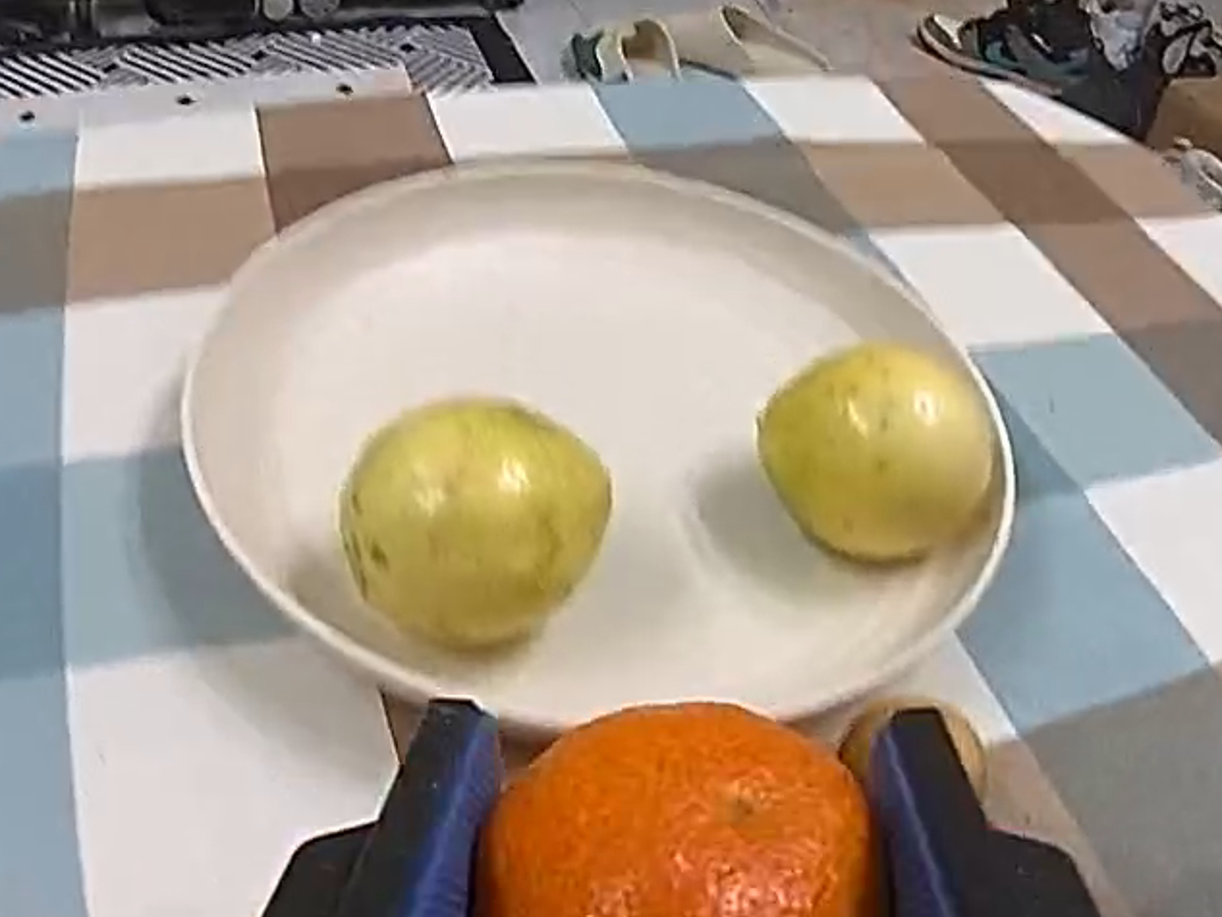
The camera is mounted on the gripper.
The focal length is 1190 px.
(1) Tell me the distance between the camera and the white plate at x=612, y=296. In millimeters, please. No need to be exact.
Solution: 345 mm
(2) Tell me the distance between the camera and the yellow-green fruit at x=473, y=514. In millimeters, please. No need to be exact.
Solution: 212 mm
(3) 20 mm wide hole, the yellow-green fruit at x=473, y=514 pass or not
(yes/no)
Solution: no
